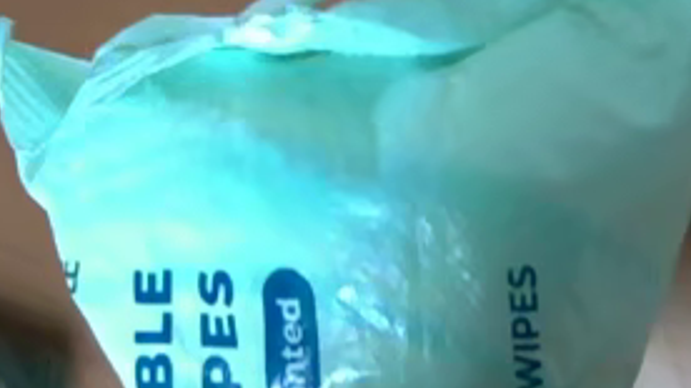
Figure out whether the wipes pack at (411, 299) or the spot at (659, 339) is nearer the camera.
the wipes pack at (411, 299)
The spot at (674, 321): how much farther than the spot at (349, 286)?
roughly 89 millimetres
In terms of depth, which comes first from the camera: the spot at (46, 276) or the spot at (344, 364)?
the spot at (344, 364)
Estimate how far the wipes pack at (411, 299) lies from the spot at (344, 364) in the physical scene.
roughly 9 millimetres
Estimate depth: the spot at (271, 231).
roughly 81 millimetres
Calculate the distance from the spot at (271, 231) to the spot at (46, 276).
roughly 186 millimetres
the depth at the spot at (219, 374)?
roughly 83 millimetres
